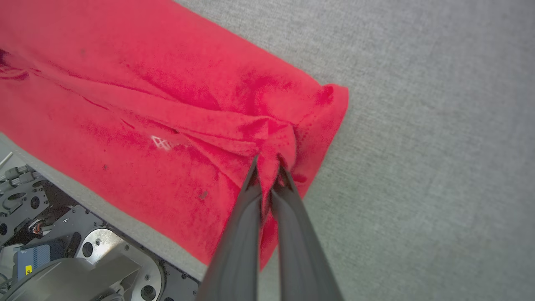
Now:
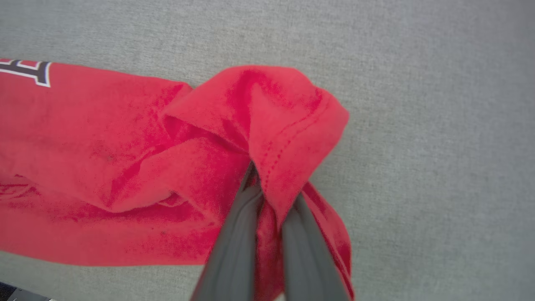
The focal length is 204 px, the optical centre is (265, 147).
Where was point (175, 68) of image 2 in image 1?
[354, 12]
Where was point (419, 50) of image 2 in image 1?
out of view
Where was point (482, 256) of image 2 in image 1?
out of view
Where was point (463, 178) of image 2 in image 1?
out of view
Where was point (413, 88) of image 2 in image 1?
out of view
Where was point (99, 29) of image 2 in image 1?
out of view
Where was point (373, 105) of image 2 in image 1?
out of view
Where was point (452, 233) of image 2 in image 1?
out of view
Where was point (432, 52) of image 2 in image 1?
out of view
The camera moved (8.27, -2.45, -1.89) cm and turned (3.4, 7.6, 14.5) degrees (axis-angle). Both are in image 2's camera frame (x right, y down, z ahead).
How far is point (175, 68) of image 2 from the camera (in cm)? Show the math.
Same point in image 1: (354, 12)
Lens distortion: small
Without the rotation = (354, 12) rotated by (-3.4, -7.6, -14.5) degrees = (289, 20)
Disparity in x = 289 - 175 = 114 px
Pixels from centre = 289 - 265 = 24 px
Depth = (focal length * move right - pixels from centre * move ahead) / disparity = (204 * 8.27 - 24 * (-1.89)) / 114 = (1687.08 - (-45.36)) / 114 = 1732.44 / 114 = 15.2 cm
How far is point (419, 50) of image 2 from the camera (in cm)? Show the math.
Same point in image 1: out of view, so can't triangulate
Depth ~ 15.4 cm
